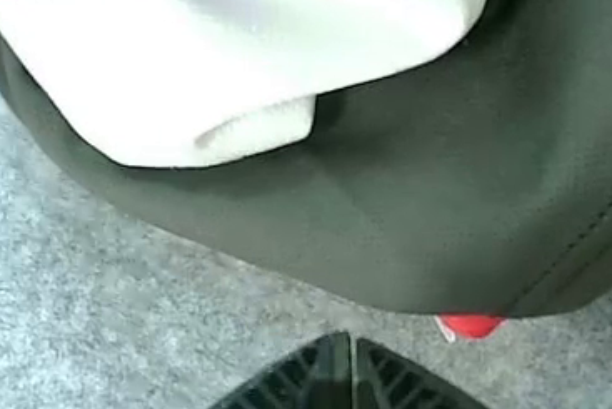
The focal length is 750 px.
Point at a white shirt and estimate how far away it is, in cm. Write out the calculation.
Position in the image: (214, 59)
Endpoints: (32, 76), (464, 35)
Size in pixels = √((464 - 32)² + (76 - 35)²) = 434 px
Actual size ≈ 8.4 cm
Distance = focal length · actual size / size in pixels = 750 · 8.4 / 434 = 14.5 cm
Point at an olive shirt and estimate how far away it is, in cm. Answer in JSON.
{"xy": [596, 144], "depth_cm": 13.5}
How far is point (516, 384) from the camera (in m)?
0.182
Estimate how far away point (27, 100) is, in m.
0.158
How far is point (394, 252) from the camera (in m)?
0.143
